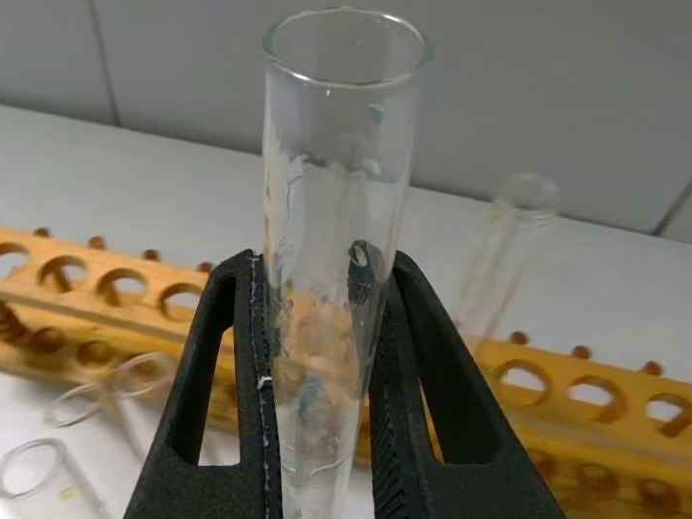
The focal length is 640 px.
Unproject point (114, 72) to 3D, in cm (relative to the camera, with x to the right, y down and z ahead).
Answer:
(-17.0, -13.7, 45.6)

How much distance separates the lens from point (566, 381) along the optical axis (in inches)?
10.73

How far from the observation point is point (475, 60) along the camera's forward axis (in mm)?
397

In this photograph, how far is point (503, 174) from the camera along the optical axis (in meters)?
0.453

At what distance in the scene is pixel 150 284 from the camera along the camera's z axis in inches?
10.94

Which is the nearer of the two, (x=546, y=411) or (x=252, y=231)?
(x=546, y=411)

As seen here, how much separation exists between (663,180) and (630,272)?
0.198ft

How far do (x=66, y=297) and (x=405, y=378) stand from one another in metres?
0.218

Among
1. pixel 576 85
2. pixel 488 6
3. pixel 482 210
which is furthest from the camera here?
pixel 482 210

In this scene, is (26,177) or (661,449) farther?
(26,177)

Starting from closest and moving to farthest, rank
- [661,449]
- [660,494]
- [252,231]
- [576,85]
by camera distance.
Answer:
1. [661,449]
2. [660,494]
3. [576,85]
4. [252,231]

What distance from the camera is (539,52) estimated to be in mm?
386

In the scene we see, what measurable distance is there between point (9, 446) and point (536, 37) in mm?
364

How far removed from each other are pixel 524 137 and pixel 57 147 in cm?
33.3

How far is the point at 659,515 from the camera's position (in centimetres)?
31.8

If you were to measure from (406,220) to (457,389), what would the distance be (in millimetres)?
357

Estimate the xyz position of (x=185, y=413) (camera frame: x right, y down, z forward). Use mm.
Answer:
(-23, 22, 89)

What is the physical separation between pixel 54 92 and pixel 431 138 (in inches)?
11.39

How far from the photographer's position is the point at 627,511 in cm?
31.7

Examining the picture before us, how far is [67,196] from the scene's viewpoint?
1.416 ft

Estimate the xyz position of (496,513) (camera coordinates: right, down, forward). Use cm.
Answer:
(1.7, 2.9, 7.3)

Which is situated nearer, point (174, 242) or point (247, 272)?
point (247, 272)

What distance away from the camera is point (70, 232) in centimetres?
40.9
